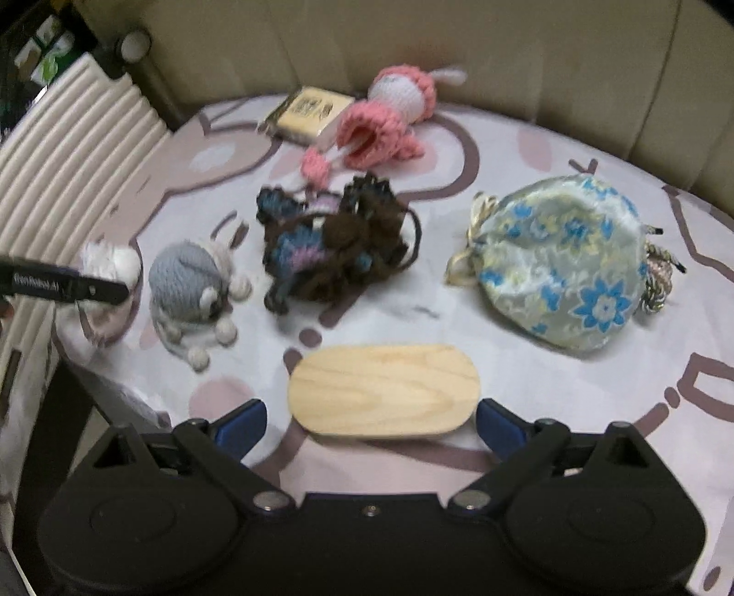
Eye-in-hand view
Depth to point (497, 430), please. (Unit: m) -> 0.108 m or so.
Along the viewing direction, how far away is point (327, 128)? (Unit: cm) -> 24.4 cm.
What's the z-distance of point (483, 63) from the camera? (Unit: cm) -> The depth is 20.1 cm.
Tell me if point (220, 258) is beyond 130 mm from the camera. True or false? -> true
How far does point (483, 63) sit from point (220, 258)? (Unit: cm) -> 24.2 cm
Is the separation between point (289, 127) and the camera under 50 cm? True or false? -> true
